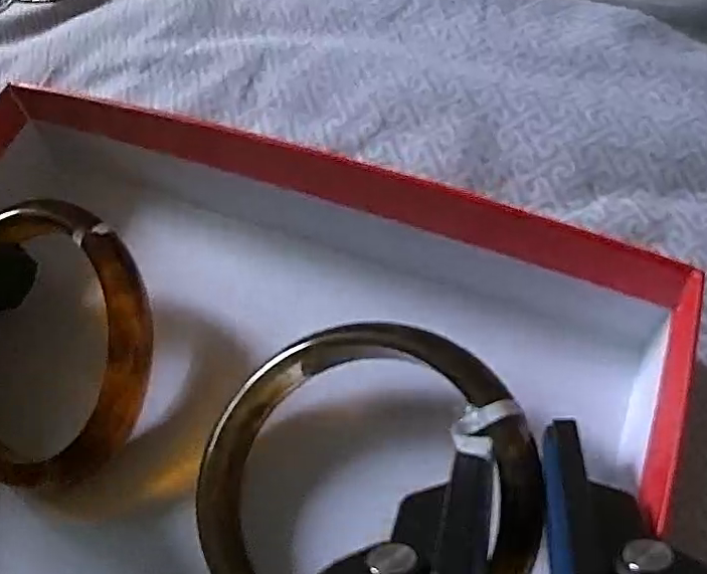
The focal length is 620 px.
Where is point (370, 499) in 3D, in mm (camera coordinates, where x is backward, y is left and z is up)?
(-132, -2, -47)

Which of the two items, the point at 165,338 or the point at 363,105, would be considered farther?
the point at 363,105

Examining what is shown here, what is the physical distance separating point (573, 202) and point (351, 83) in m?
0.080

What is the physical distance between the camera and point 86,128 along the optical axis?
0.168m

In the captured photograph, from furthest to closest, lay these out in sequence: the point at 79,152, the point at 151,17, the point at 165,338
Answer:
the point at 151,17 > the point at 79,152 > the point at 165,338

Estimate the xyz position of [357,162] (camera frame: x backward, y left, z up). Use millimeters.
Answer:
(-128, 0, 26)

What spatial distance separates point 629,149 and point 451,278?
0.069 meters

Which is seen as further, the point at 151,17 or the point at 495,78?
the point at 151,17

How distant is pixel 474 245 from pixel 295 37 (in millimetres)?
119

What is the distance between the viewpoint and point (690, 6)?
0.617 ft

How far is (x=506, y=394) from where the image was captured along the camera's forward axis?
0.398 feet

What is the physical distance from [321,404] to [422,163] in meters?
0.073

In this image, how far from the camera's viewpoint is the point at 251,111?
194mm

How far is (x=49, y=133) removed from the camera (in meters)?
0.179

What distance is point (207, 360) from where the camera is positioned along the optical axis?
15.3cm

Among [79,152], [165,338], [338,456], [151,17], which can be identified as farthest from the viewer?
[151,17]

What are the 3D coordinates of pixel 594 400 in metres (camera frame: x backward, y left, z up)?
(-0.131, -0.054, -0.026)

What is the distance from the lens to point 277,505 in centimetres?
13.5

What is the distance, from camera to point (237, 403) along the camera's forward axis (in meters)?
0.137

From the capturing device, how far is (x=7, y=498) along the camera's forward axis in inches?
5.71

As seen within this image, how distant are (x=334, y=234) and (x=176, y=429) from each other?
6.2 centimetres

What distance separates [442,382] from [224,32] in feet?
0.503
